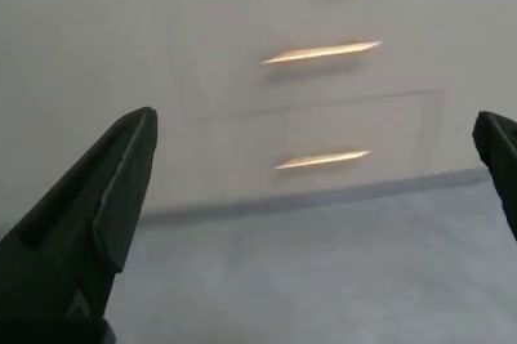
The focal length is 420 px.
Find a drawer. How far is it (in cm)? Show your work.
Location: (383, 128)
Endpoints: (218, 161), (436, 132)
Span in pixels = sqrt((436 - 218)^2 + (161 - 132)^2) = 220 px
Actual span: about 41.1 cm
Depth = focal length * actual span / span in pixels = 420 * 41.1 / 220 = 78.5 cm
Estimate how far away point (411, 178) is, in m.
0.889
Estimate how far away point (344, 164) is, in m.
0.834
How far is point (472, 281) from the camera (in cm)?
72.5
